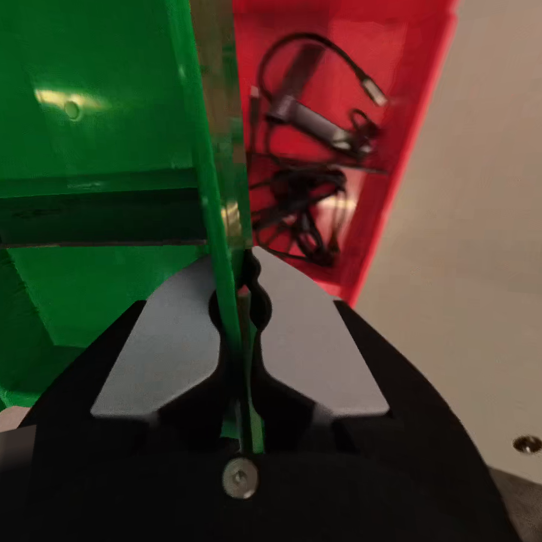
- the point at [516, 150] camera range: 333 mm
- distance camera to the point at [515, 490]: 1436 mm
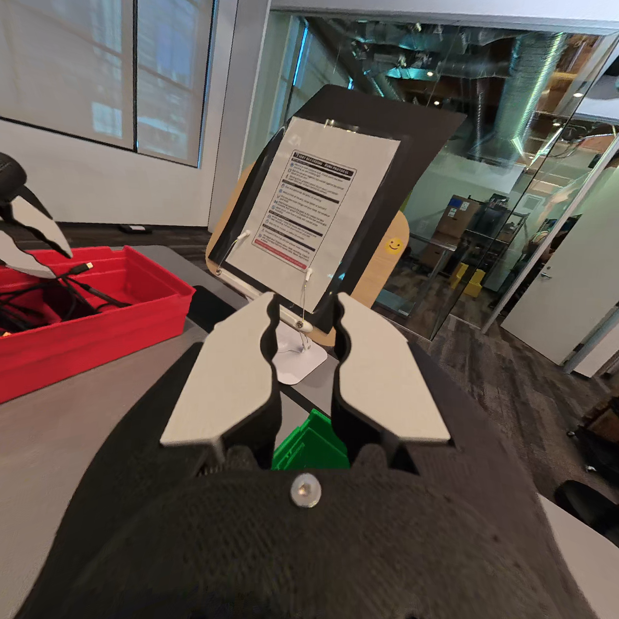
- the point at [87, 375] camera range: 375 mm
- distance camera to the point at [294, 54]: 3530 mm
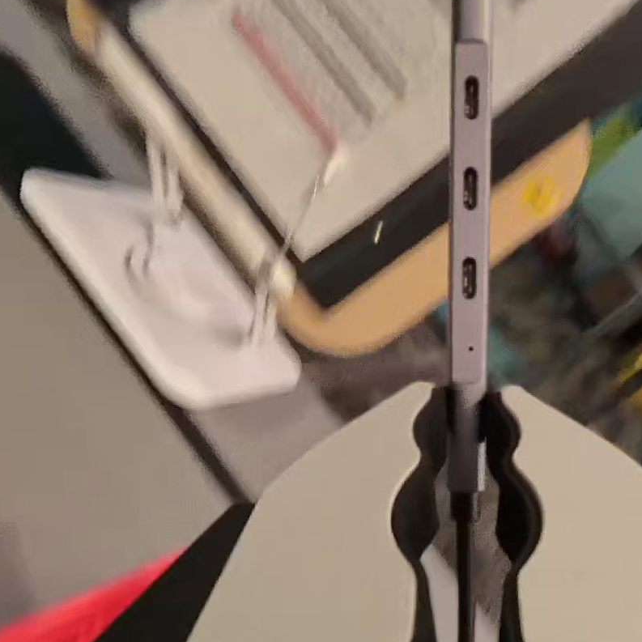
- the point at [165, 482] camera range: 455 mm
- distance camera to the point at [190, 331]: 585 mm
